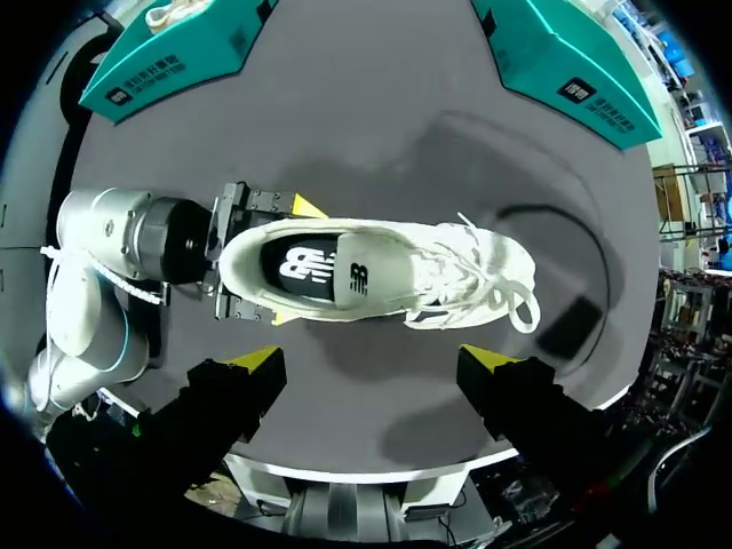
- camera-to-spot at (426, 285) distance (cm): 18.3
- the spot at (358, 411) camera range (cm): 26.8
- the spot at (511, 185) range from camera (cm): 26.1
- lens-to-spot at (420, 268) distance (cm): 18.0
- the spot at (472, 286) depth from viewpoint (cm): 19.0
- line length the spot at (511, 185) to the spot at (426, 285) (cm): 19.5
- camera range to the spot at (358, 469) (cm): 27.6
